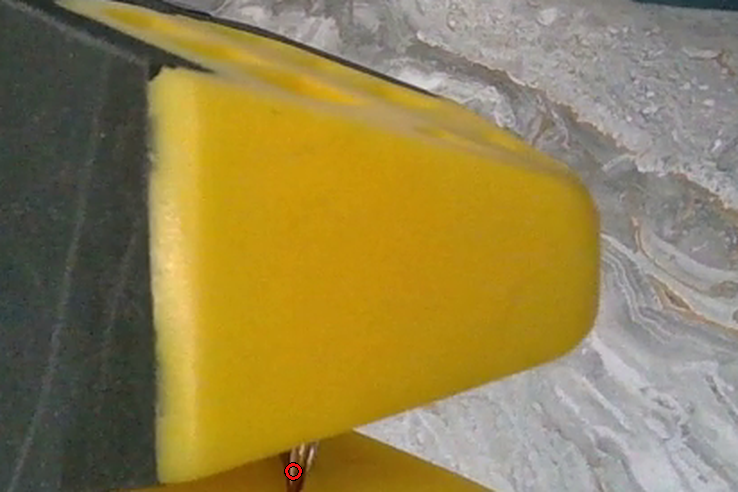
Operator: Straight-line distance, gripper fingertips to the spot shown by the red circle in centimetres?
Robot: 1.7 cm
